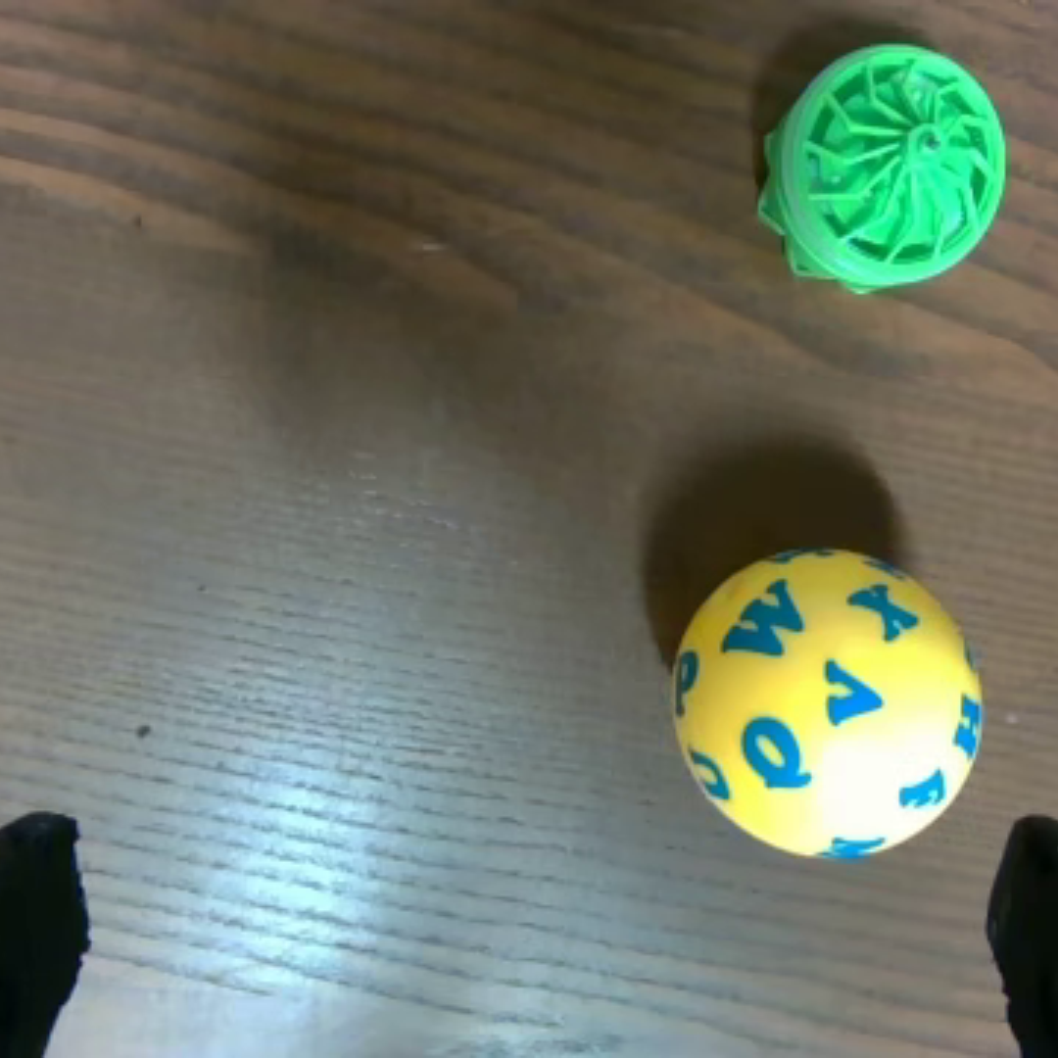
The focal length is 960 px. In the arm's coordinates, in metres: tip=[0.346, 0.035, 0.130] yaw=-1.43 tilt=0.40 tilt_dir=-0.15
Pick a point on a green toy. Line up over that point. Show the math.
Green toy: at (886, 148)
Going straight down, the gripper lands at: (453, 628)
Offset right in the image ≈ 0.091 m
Offset up in the image ≈ 0.109 m
Image right, in the arm's axes = (cos(yaw), sin(yaw)) = (cos(-1.43), sin(-1.43)) = (0.140, -0.990)
Image up, in the arm's axes = (-sin(yaw), cos(yaw)) = (0.990, 0.140)
Move = offset right · image right + offset up · image up = 0.091 · (0.140, -0.990) + 0.109 · (0.990, 0.140) = (0.121, -0.075) m
Goal = tip + move = (0.346, 0.035) + (0.121, -0.075) = (0.467, -0.040) m
Distance to move = √(0.121² + (-0.075)²) = 0.142 m
Lined up before the move (within 0.02 m)? 0.142 ≥ 0.02, so no
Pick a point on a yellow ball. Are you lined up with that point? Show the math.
Yellow ball: at (827, 686)
Going straight down, the gripper lands at: (453, 628)
Offset right in the image ≈ 0.068 m
Offset up in the image ≈ -0.002 m
Image right, in the arm's axes = (cos(yaw), sin(yaw)) = (cos(-1.43), sin(-1.43)) = (0.140, -0.990)
Image up, in the arm's axes = (-sin(yaw), cos(yaw)) = (0.990, 0.140)
Move = offset right · image right + offset up · image up = 0.068 · (0.140, -0.990) + (-0.002) · (0.990, 0.140) = (0.008, -0.068) m
Goal = tip + move = (0.346, 0.035) + (0.008, -0.068) = (0.354, -0.033) m
Distance to move = √(0.008² + (-0.068)²) = 0.068 m
Lined up (within 0.02 m)? 0.068 ≥ 0.02, so no
